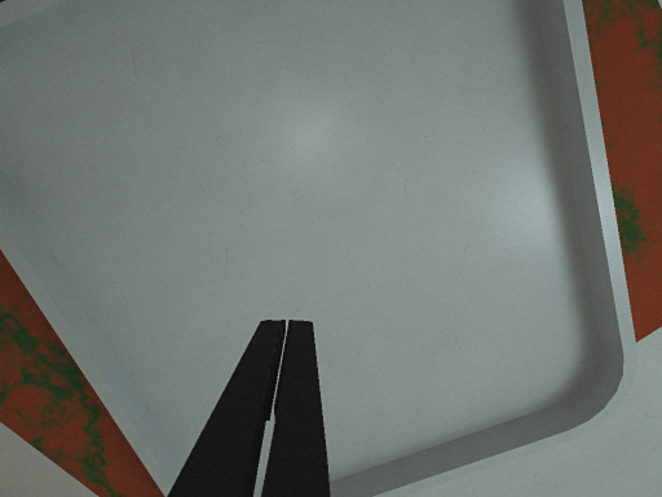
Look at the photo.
### Distance from the tray at (322, 214) to point (64, 232)? Tell me briefly.
About 13.1 cm.

### Which of these two is further from the camera: point (534, 465), point (609, 224)? Answer in a sentence.
Point (534, 465), it's more distant.

### Along the viewing direction, how far away is the tray at (322, 214)? Tell me briefly.
Depth: 22.4 cm.

### what depth is point (495, 13) at
Tell me briefly.
Close to 19.9 cm.

### what is distance of point (64, 232) to the camera
Tell me briefly.
21.9 cm.

### Distance of point (329, 344) from the lens? Answer in a sentence.
Point (329, 344) sits about 24.8 cm away.

### What's the distance between point (534, 465) and point (609, 224)? Answer in a sentence.
My estimate is 17.4 cm.

### How far back from the lens is point (182, 361)? Tell me briefly.
Looks like 24.6 cm.

